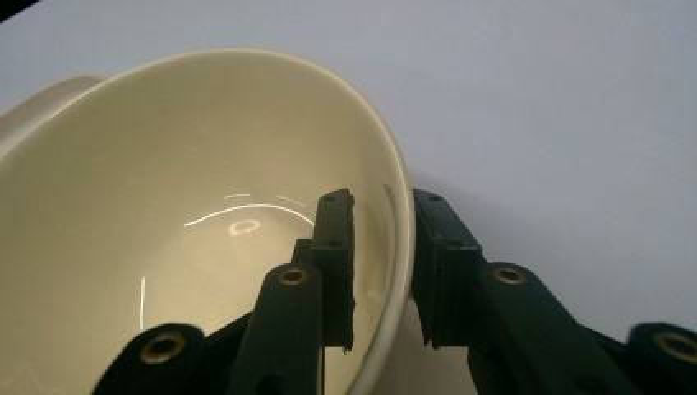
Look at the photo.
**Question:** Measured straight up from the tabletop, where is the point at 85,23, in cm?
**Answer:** 0.0

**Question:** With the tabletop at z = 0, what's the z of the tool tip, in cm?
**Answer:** 3.5

